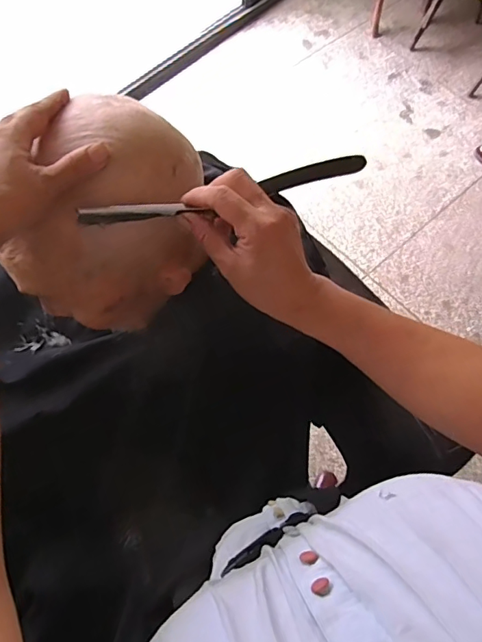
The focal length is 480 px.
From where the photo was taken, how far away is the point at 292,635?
0.234 metres

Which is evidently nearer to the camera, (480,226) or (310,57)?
(480,226)

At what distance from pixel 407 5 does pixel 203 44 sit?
0.908 meters

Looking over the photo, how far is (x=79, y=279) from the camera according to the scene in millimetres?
391

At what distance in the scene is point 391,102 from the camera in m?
1.965

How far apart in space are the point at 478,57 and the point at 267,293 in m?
2.148

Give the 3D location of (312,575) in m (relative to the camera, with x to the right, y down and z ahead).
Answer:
(0.039, 0.140, 0.266)

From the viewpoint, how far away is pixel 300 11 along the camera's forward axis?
7.142 ft

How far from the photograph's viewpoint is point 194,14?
215.6 centimetres

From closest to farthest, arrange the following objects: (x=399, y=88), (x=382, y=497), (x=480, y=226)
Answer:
1. (x=382, y=497)
2. (x=480, y=226)
3. (x=399, y=88)

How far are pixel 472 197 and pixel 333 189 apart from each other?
0.503 meters

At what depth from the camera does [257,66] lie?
208.6cm

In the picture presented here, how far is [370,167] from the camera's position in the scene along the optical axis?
1.824 meters

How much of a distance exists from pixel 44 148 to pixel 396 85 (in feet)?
6.552

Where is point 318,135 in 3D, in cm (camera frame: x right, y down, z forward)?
(31.2, -74.7, 194.5)

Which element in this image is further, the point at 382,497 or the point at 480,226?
the point at 480,226

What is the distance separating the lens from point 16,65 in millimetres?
1952

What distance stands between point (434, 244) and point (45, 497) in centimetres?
145.1

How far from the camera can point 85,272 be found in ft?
1.270

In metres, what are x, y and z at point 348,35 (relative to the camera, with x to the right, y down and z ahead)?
(0.464, -1.234, 2.094)

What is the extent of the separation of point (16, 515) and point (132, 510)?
0.193 metres

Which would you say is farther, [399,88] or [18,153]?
[399,88]

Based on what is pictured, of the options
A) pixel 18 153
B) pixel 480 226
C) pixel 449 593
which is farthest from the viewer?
pixel 480 226
